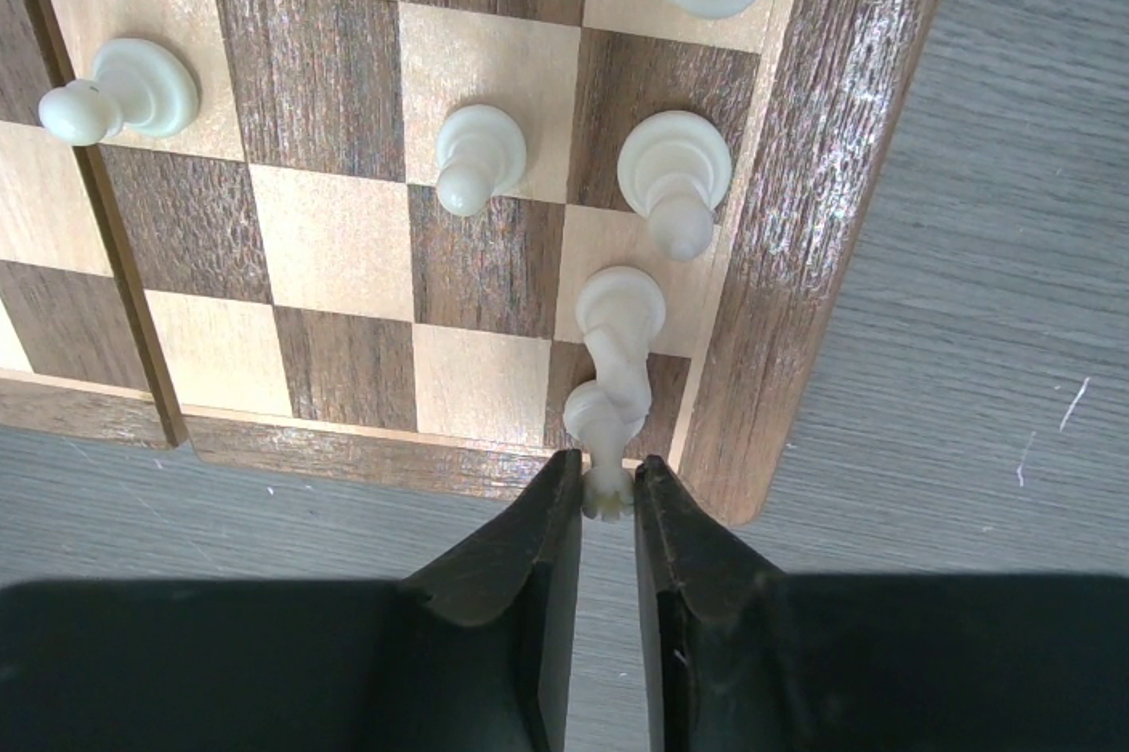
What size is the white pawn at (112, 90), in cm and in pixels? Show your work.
True span ≈ 2.3 cm
Edge pixels: (42, 98), (195, 82)
Span in pixels = √((195 − 42)² + (98 − 82)²) = 154 px
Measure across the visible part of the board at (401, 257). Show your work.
True span ≈ 14.4 cm
Edge pixels: (133, 257), (847, 257)
Span in pixels = 847 − 133 = 714 px
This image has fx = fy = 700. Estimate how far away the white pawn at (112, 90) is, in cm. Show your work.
Depth = focal length × true span / span in pixels = 700 × 2.3 / 154 = 10.5 cm
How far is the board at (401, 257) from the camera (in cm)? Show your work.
Depth = focal length × true span / span in pixels = 700 × 14.4 / 714 = 14.1 cm
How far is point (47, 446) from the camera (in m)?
0.21
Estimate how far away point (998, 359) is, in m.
0.17
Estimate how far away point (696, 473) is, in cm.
16.9
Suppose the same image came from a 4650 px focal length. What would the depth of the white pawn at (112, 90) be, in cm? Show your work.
Depth = focal length × true span / span in pixels = 4650 × 2.3 / 154 = 69.4 cm
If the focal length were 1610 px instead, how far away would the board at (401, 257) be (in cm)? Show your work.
Depth = focal length × true span / span in pixels = 1610 × 14.4 / 714 = 32.5 cm
